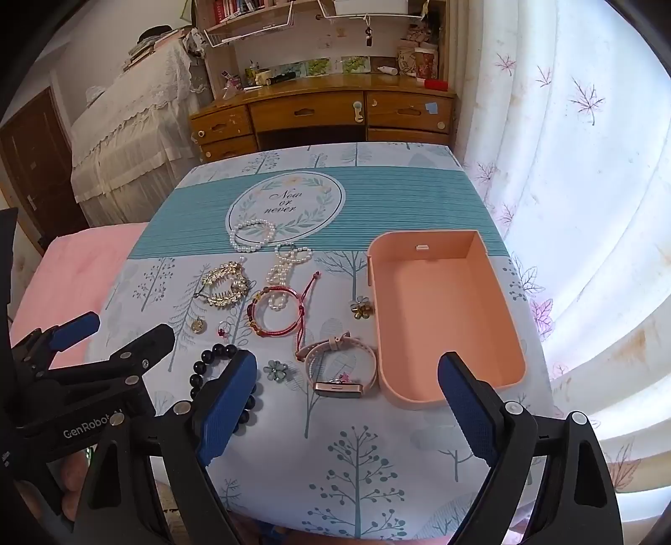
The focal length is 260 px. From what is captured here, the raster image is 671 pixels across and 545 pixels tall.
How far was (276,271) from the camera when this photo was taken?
0.32 metres

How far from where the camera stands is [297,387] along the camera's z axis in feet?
0.76

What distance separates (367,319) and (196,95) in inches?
57.97

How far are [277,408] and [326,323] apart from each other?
10.2 cm

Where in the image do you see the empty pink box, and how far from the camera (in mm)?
(445, 315), 261 mm

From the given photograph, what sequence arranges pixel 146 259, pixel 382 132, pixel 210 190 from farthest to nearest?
pixel 382 132
pixel 210 190
pixel 146 259

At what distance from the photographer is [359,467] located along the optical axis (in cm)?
18.3

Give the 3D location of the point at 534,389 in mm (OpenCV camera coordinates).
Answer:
(197, 105, 201)

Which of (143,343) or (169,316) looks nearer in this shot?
(143,343)

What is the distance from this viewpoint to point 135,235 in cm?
63.5

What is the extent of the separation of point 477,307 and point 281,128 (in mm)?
1058

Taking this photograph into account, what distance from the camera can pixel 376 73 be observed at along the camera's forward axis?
3.290 feet

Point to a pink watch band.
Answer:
(340, 365)

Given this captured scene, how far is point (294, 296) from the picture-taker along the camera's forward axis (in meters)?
0.29

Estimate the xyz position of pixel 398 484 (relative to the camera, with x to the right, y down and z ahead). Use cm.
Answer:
(4.4, 16.6, 17.0)

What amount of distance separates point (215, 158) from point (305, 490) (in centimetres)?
137.0

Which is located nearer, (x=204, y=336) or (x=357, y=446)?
(x=357, y=446)

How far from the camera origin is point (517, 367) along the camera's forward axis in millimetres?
186

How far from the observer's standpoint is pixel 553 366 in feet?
0.92
